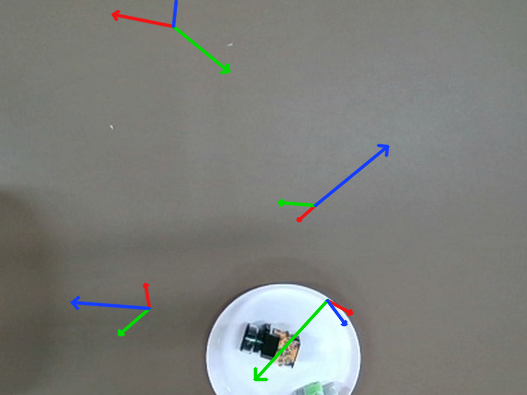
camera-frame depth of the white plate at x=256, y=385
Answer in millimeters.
It's about 599 millimeters away.
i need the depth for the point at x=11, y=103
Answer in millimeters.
About 605 millimeters from the camera.
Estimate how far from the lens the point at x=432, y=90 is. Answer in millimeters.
The depth is 574 millimeters.
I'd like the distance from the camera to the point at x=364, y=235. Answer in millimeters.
Roughly 586 millimeters from the viewpoint.
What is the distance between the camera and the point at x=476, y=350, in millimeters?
582 millimeters or so.
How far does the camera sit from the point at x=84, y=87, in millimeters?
I'd say 599 millimeters.
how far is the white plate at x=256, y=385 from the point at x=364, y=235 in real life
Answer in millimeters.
About 227 millimeters.
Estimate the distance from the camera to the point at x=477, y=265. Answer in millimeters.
Close to 578 millimeters.
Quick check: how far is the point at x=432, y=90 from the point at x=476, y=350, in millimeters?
318 millimeters
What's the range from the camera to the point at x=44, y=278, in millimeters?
The point at x=44, y=278 sits about 612 millimeters away.
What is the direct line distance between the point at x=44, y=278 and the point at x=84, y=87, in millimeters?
They're about 233 millimeters apart.
